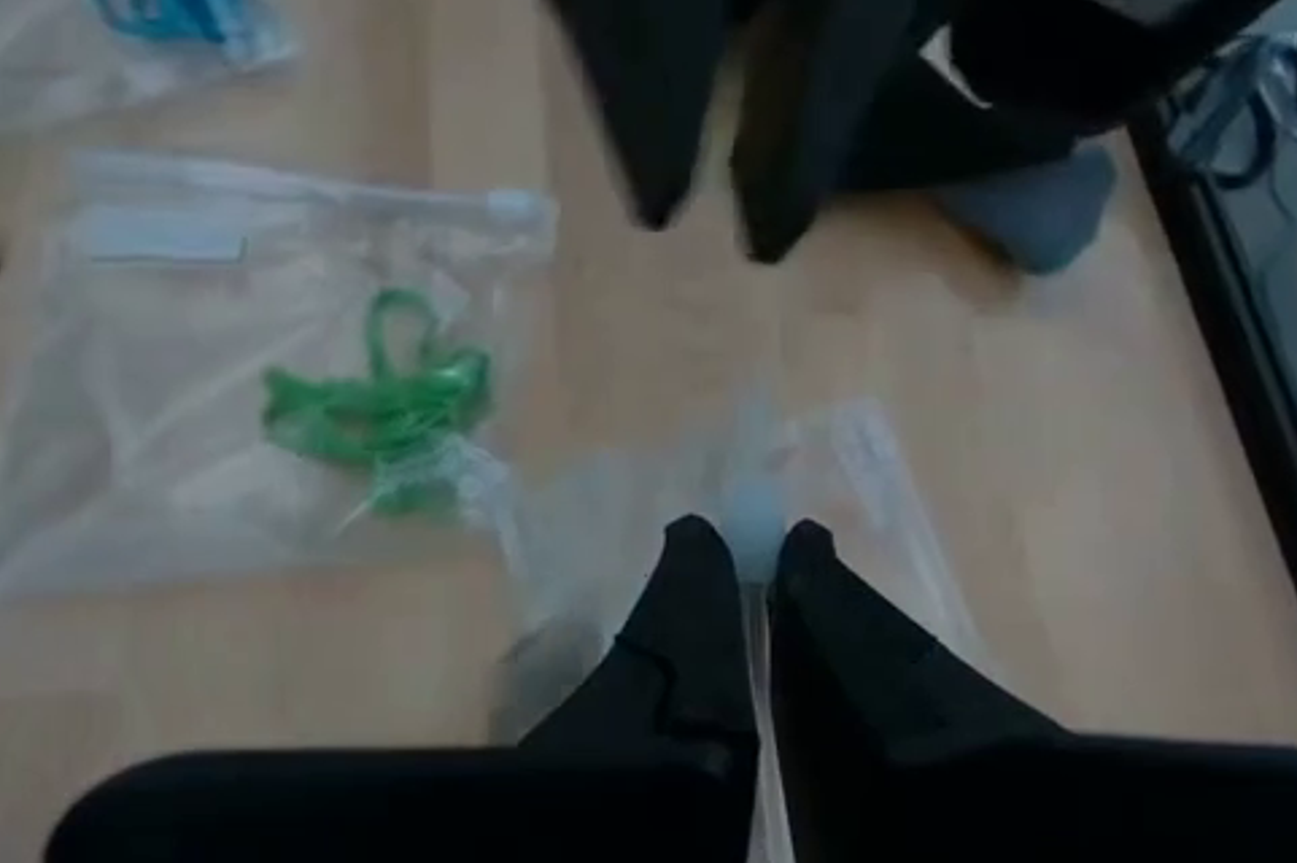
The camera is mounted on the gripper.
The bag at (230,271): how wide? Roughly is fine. Best guess: 6 in.
